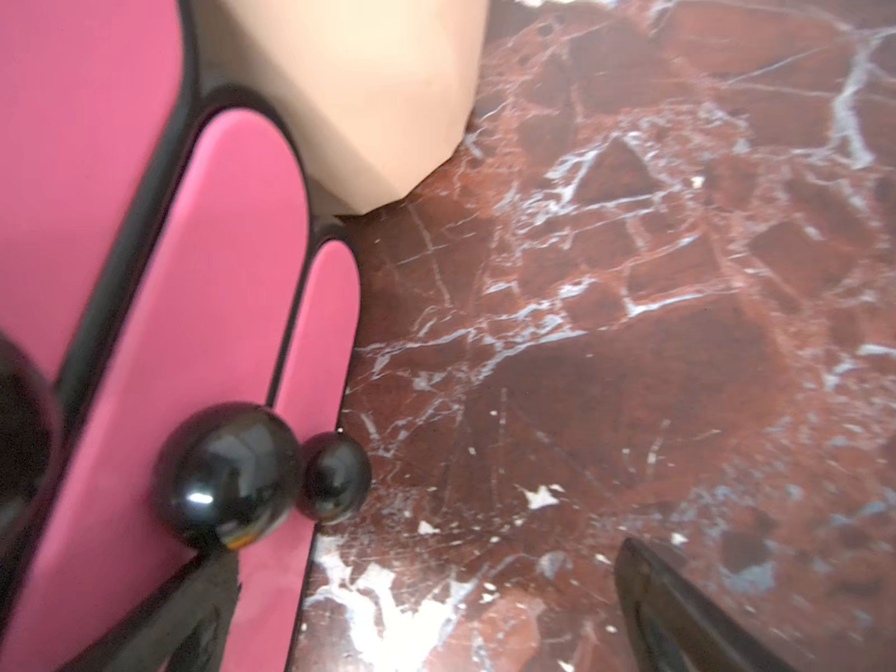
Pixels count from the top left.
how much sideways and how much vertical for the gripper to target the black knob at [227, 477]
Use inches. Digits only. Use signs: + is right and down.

(-1.7, -1.0)

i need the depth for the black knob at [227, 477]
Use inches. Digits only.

3.2

